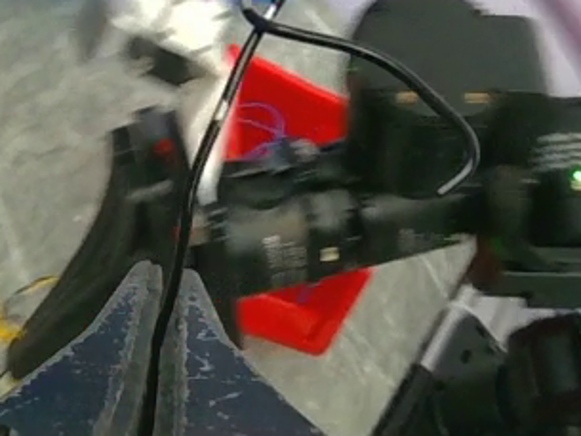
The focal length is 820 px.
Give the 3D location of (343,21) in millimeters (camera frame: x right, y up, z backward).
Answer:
(50, 192, -806)

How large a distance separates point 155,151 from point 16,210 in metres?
0.214

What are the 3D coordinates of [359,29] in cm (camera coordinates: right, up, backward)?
(2.3, 6.5, -28.3)

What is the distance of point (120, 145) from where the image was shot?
0.321 metres

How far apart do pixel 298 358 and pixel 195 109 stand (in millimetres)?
325

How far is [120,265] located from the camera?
316mm

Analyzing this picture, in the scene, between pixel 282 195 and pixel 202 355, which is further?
pixel 282 195

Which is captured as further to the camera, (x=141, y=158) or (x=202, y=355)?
(x=141, y=158)

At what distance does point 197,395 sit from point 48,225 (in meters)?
0.436

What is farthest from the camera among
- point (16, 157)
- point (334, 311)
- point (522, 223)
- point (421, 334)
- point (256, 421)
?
point (421, 334)

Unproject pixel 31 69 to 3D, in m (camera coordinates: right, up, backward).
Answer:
(-0.175, 0.100, -0.537)

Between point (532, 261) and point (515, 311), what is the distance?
47.2 centimetres

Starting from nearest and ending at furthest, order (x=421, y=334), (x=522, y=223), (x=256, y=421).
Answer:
(x=256, y=421) < (x=522, y=223) < (x=421, y=334)

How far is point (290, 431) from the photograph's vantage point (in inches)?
3.12

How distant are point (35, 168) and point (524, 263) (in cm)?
31.4

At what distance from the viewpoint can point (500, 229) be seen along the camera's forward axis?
0.325m

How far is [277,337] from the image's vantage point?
548mm

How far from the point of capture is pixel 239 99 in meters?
0.592

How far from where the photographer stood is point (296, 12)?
76.0 cm

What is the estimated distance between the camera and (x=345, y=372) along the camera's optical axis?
614mm

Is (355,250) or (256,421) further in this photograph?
(355,250)

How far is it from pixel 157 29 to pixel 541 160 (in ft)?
0.491

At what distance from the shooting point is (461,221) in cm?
33.8
